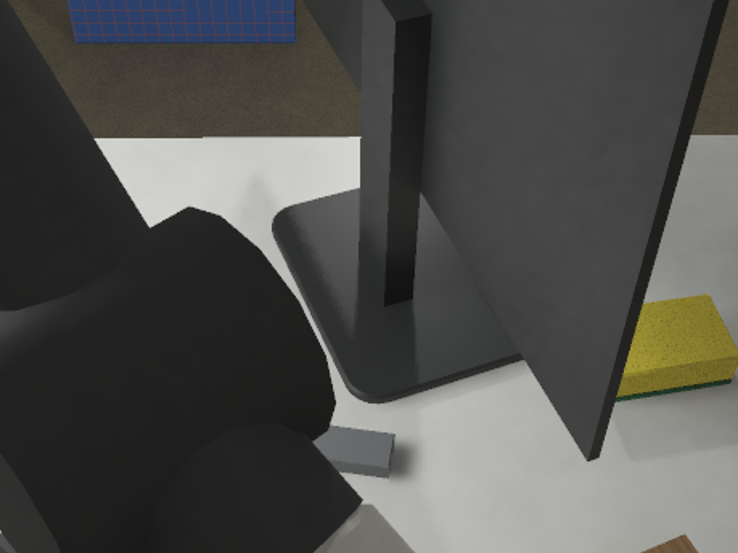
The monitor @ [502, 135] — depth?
0.699 m.
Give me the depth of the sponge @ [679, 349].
0.885 m.
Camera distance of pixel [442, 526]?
0.818 m.
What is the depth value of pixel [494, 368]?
0.910 m.
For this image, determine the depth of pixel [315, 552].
0.331 m.
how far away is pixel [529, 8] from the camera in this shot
0.622 m.
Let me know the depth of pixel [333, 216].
1.009 m.
